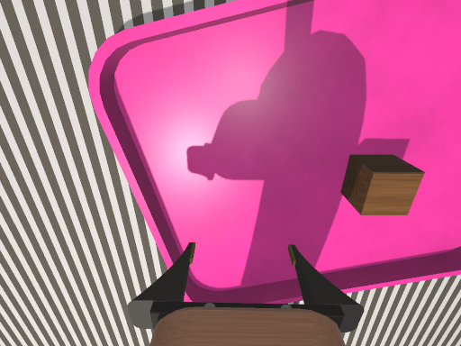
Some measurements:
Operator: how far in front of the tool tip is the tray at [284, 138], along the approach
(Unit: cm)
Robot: approx. 6.2 centimetres
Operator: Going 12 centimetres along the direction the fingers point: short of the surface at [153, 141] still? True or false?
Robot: false
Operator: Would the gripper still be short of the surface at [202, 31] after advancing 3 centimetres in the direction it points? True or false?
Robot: true
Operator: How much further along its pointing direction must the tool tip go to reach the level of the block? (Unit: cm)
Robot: approx. 2.7 centimetres
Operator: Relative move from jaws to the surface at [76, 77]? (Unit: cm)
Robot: left by 11.8 centimetres, then up by 10.0 centimetres, then forward by 6.2 centimetres
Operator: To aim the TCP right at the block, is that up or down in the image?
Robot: up
